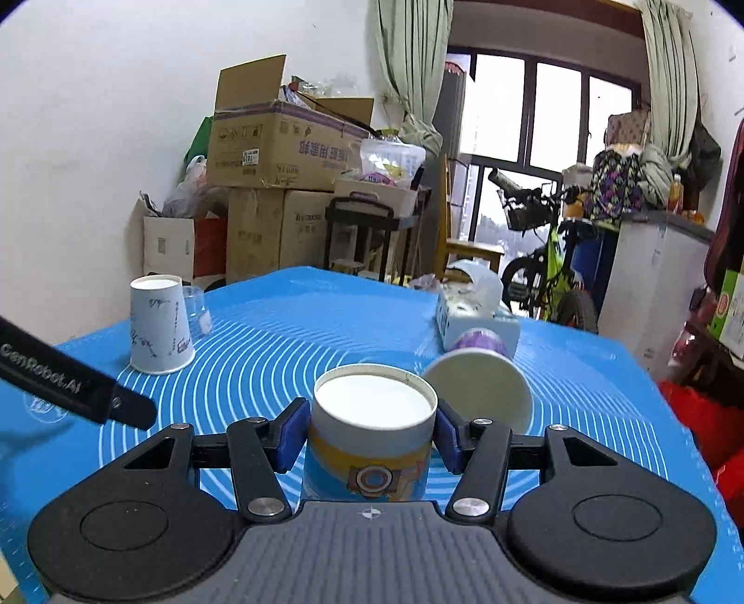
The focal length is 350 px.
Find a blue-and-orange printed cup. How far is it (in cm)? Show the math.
Pixel: (373, 414)
Edge pixels: (309, 427), (430, 443)
Size in the image = √((430 − 309)² + (443 − 427)²) = 122 px
Actual size ≈ 4.3 cm
Depth = focal length × actual size ÷ size in the image = 350 × 4.3 ÷ 122 = 12.3 cm
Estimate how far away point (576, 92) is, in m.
2.111
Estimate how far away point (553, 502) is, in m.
0.053
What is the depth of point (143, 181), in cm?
98.0
